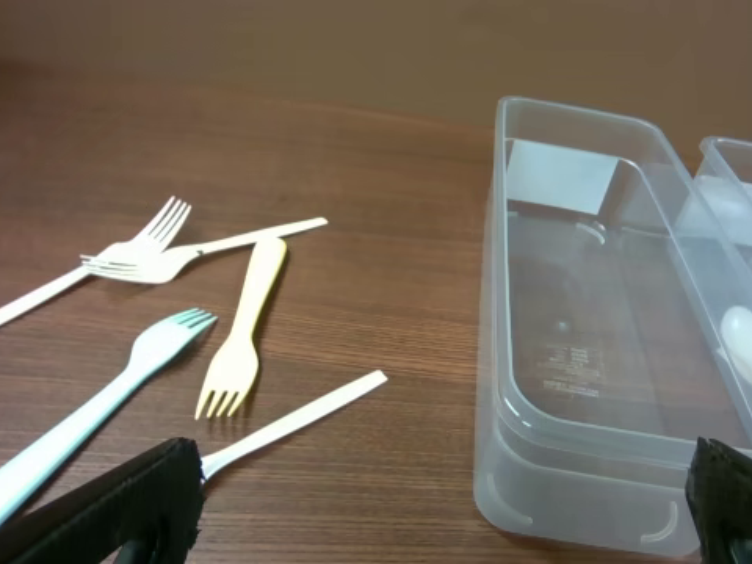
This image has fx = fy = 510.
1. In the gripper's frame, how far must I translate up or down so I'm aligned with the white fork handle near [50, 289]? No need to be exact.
7 centimetres down
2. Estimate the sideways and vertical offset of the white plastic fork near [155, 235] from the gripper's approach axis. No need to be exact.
21 centimetres left; 5 centimetres down
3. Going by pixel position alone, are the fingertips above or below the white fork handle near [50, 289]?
Below
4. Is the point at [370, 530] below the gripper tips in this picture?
Yes
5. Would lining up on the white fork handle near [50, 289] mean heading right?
No
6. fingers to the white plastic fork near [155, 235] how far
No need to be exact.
34 centimetres
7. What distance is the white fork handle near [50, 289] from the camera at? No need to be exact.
31 centimetres
